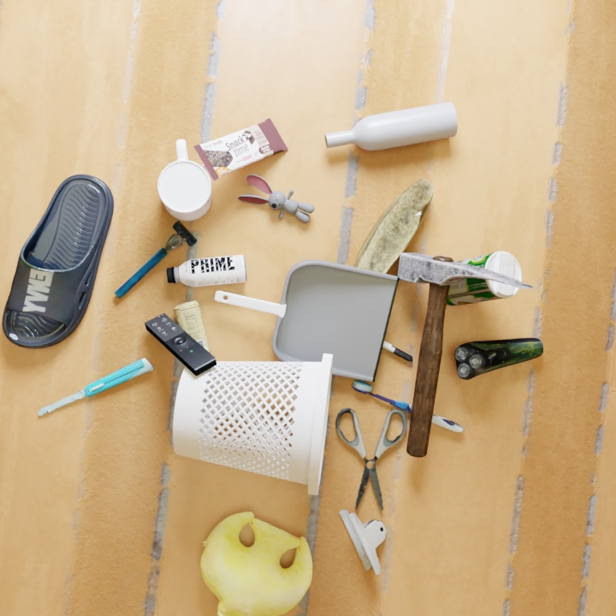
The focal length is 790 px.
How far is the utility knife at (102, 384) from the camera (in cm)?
115.2
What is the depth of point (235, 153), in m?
1.129
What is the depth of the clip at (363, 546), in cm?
118.1
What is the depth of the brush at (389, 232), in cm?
118.1
